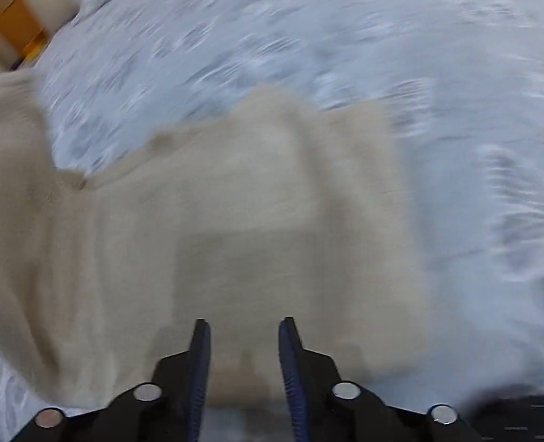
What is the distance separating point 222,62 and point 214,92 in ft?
0.222

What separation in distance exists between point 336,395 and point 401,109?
268 millimetres

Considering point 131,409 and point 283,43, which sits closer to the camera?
point 131,409

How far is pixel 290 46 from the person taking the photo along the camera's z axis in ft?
1.233

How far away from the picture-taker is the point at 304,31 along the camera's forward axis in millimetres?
386

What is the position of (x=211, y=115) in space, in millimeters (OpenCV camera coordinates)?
(-66, -120, 356)

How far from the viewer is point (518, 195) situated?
0.653 feet

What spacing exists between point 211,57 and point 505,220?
0.416 m

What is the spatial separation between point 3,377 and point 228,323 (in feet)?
1.187

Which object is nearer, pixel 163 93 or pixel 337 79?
pixel 337 79

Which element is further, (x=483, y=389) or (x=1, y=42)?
(x=1, y=42)

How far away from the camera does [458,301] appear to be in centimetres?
18.4

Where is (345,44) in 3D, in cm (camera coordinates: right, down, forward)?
(9.0, -21.1, 34.5)

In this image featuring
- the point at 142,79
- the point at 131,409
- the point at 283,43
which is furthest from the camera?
the point at 142,79

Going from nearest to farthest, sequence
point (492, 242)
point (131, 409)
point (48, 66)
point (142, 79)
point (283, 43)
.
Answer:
point (131, 409) < point (492, 242) < point (283, 43) < point (142, 79) < point (48, 66)

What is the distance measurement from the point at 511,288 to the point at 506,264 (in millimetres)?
17

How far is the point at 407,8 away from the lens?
0.350m

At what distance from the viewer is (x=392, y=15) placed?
35.1 cm

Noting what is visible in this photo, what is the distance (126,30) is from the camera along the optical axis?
2.285ft

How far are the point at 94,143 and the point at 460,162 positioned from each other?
47.0 cm

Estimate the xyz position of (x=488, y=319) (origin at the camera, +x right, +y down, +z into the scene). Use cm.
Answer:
(14.0, 5.9, 17.1)

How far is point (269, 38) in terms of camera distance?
1.322 feet

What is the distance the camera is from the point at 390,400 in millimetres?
170
